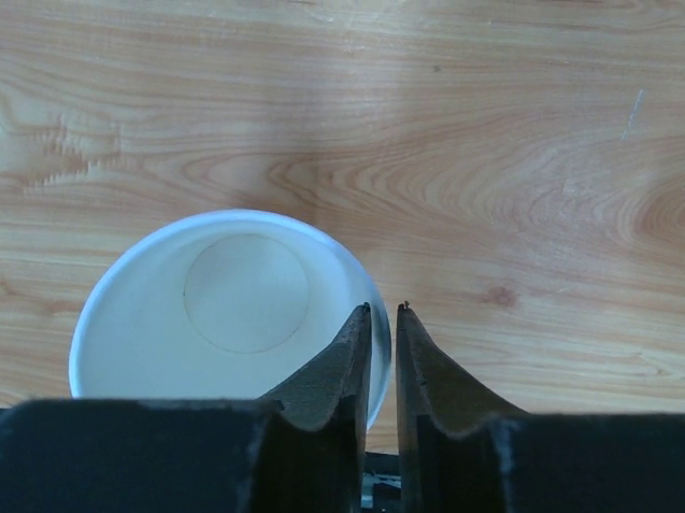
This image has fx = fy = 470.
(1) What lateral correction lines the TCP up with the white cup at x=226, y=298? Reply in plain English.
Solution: To be in line with the white cup at x=226, y=298, the fingertips should slide 6.0 centimeters to the left.
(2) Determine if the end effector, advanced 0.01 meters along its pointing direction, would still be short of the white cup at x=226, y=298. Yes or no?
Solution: yes
